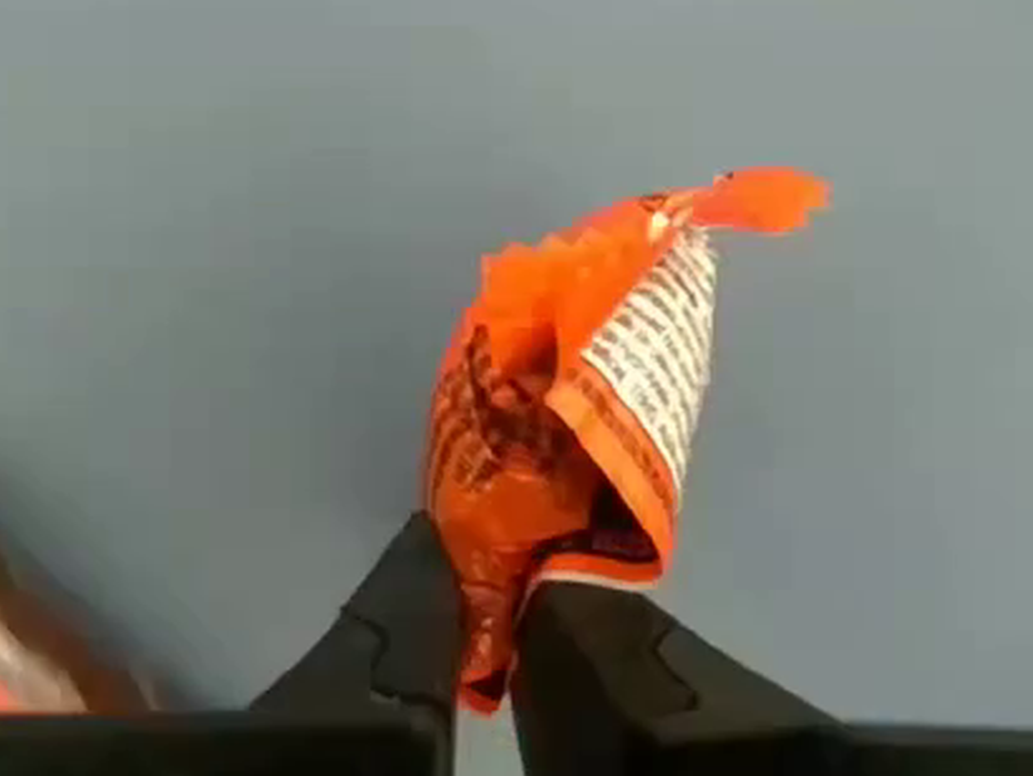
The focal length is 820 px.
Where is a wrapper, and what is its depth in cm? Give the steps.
Location: (570, 386)
Edge pixels: (445, 356), (687, 461)
Apparent size = √((687 - 445)² + (461 - 356)²) = 264 px
Actual size ≈ 2.7 cm
Depth = focal length · actual size / apparent size = 820 · 2.7 / 264 = 8.4 cm
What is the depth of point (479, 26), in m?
0.11
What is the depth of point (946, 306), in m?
0.12
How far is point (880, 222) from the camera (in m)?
0.12
